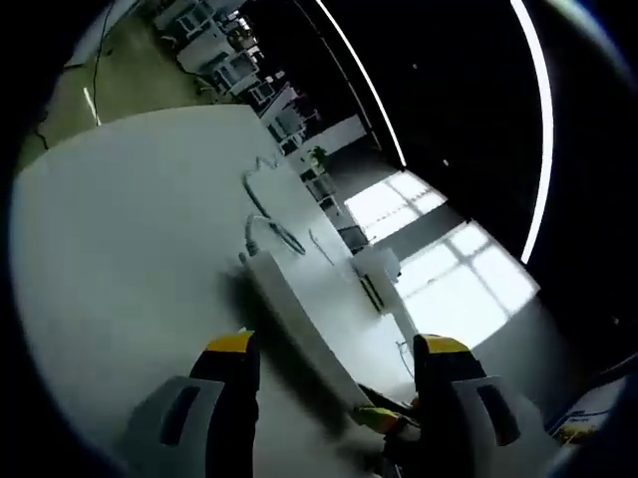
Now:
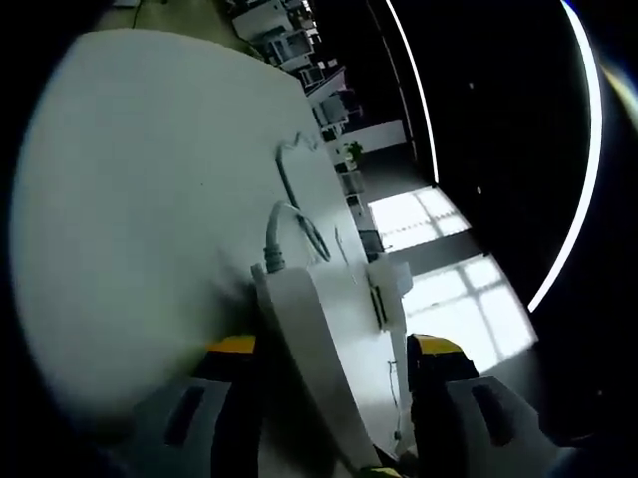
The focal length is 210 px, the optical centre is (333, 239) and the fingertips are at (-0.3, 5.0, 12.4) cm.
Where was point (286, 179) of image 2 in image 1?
[255, 198]
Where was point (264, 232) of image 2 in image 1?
[243, 235]
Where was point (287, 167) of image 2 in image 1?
[254, 188]
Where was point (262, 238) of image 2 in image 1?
[242, 238]
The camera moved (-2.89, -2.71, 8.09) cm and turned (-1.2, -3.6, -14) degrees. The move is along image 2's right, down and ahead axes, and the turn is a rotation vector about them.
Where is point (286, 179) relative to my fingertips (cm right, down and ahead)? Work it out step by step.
In image 1: (255, 198)
Lens distortion: small
Corrected for the turn = (255, 198) rotated by (1.2, 3.6, 14) degrees = (282, 178)
Disparity in x = 282 − 286 = -4 px, too small to triangulate
Estimated depth ≈ 26.9 cm
Right of the camera ≈ -6.3 cm
Down from the camera ≈ -8.1 cm
From the fingertips = (right, down, depth) − fingertips = (-6.3, -8.1, 26.9) − (-0.3, 5.0, 12.4) = (-6.0, -13.1, 14.5) cm
Would closing now pinch that exact spot? no
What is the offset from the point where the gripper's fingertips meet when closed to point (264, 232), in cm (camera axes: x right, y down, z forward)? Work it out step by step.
In image 1: (243, 235)
Lens distortion: too large to triangulate
Estimated depth ≈ 18.4 cm
Right of the camera ≈ -6.2 cm
Down from the camera ≈ -0.7 cm
From the fingertips = (right, down, depth) − fingertips = (-6.2, -0.7, 18.4) − (-0.3, 5.0, 12.4) = (-5.9, -5.7, 6.0) cm
Would closing now pinch that exact spot? no
